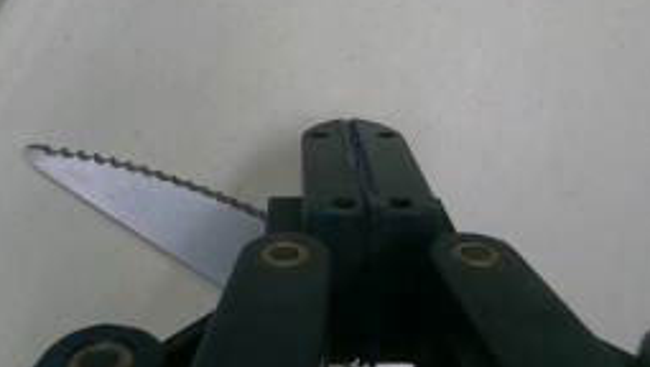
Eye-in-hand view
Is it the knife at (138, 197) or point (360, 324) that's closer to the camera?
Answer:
The nearer one is point (360, 324).
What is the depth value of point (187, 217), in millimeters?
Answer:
Maybe 106 millimeters.
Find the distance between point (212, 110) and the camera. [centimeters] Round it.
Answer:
Estimated at 11 centimeters.
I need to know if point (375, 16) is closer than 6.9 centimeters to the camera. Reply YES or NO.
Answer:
NO
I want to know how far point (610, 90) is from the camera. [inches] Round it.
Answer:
It's 5 inches away.
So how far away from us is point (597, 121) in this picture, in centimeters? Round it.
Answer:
12 centimeters.
